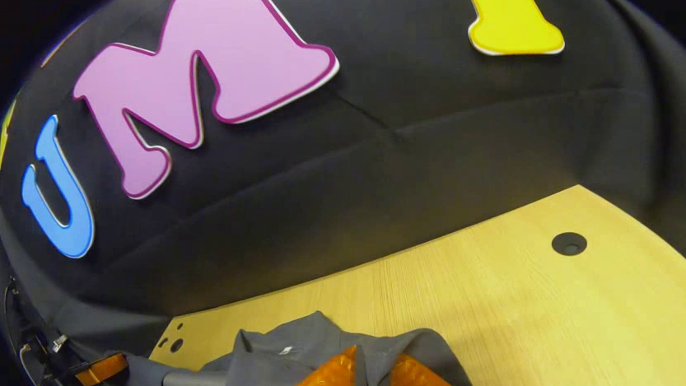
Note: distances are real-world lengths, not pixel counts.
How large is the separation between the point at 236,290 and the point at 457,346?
0.438m

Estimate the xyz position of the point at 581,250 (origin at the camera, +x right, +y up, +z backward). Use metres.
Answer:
(0.326, -0.072, -0.244)

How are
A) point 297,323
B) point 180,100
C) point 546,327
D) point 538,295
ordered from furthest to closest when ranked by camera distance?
point 297,323
point 180,100
point 538,295
point 546,327

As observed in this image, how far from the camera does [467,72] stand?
10.49 inches

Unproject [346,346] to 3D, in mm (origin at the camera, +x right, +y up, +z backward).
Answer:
(1, -220, -284)

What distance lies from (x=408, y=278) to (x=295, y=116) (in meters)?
0.305

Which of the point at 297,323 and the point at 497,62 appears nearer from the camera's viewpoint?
the point at 497,62

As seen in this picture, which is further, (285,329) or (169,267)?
(169,267)

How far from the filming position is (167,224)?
1.191ft

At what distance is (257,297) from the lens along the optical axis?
1.671 ft

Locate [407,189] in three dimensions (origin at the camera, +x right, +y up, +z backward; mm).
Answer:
(89, 7, -361)

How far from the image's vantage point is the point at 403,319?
30.4 centimetres

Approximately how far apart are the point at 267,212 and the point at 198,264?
0.209 metres

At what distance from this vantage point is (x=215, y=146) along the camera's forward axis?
0.304 m

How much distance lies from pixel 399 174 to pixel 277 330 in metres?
0.336

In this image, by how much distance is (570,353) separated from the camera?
0.138 m

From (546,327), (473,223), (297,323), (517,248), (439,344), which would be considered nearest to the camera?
(439,344)

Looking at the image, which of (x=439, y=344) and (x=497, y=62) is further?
(x=497, y=62)

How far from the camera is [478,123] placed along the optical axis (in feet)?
0.996

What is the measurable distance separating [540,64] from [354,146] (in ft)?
0.981

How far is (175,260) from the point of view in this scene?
416 mm

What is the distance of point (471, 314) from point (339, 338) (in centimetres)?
17.8

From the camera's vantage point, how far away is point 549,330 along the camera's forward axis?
0.589 feet
